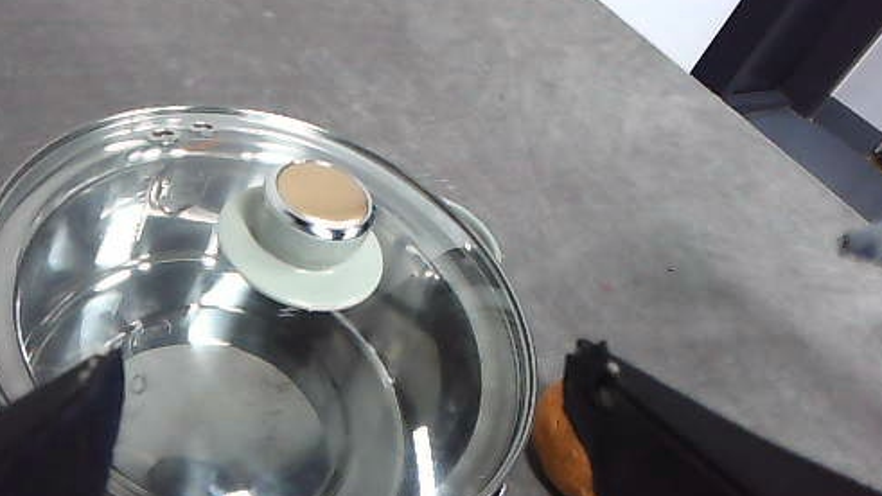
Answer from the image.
The lid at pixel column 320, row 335: still ahead of the fingertips after they advance 20 cm in the direction they face?
(A) Yes (B) No
A

gripper to the lid: go left or go right?
(A) right (B) left
B

